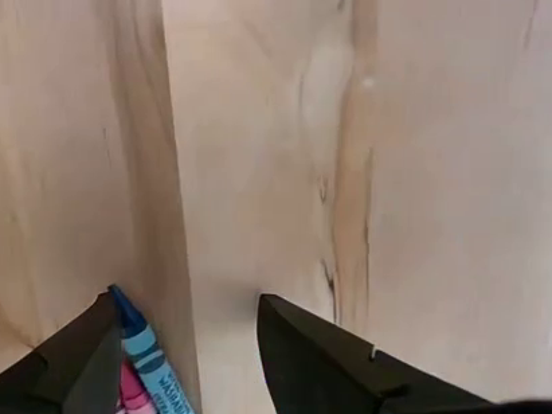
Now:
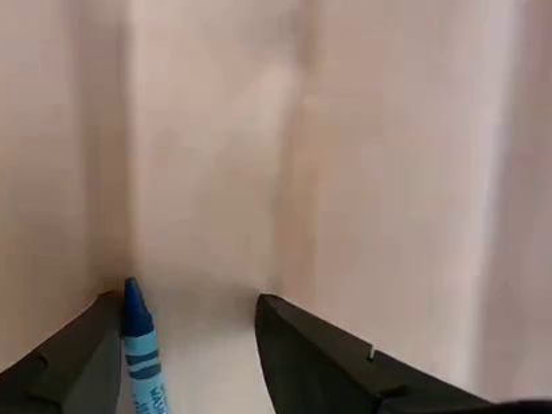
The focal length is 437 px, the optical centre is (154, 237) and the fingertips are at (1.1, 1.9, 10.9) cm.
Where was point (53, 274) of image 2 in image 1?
[106, 272]
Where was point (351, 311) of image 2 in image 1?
[417, 303]
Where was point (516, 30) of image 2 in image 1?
out of view
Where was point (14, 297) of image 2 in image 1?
[72, 293]
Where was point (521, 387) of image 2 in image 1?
out of view
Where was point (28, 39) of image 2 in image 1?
[66, 44]
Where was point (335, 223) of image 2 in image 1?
[396, 215]
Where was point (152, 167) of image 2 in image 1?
[195, 167]
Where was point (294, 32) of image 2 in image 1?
[346, 7]
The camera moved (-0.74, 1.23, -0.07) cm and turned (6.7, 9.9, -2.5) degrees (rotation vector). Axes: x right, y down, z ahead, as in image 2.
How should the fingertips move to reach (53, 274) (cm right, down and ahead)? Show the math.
In image 1: (106, 272)
Lens distortion: small
Corrected for the turn = (106, 272) rotated by (-6.7, -9.9, 2.5) degrees = (23, 323)
Shift in y = 323 - 274 = 49 px
Pixels from centre = 323 - 237 = 86 px
Depth = (focal length * move down - pixels from centre * move ahead) / shift = (437 * 1.23 - 86 * (-0.07)) / 49 = (537.51 - (-6.02)) / 49 = 543.53 / 49 = 11.1 cm
Right of the camera = (x - centre x) * depth / focal length = (53 - 154) * 11.1 / 437 = -2.6 cm
Down from the camera = (y - centre y) * depth / focal length = (274 - 237) * 11.1 / 437 = 0.9 cm
Offset = (right, down, depth) - fingertips = (-2.6, 0.9, 11.1) - (1.1, 1.9, 10.9) = (-3.7, -1.0, 0.2) cm
Would the fingertips close on that exact spot? maybe
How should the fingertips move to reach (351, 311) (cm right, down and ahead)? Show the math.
In image 1: (417, 303)
Lens distortion: small
Corrected for the turn = (417, 303) rotated by (-6.7, -9.9, 2.5) degrees = (324, 358)
Shift in y = 358 - 311 = 47 px
Pixels from centre = 358 - 237 = 121 px
Depth = (focal length * move down - pixels from centre * move ahead) / shift = (437 * 1.23 - 121 * (-0.07)) / 47 = (537.51 - (-8.47)) / 47 = 545.98 / 47 = 11.6 cm
Right of the camera = (x - centre x) * depth / focal length = (351 - 154) * 11.6 / 437 = 5.2 cm
Down from the camera = (y - centre y) * depth / focal length = (311 - 237) * 11.6 / 437 = 2.0 cm
Offset = (right, down, depth) - fingertips = (5.2, 2.0, 11.6) - (1.1, 1.9, 10.9) = (4.1, 0.1, 0.7) cm
Would the fingertips close on that exact spot? maybe
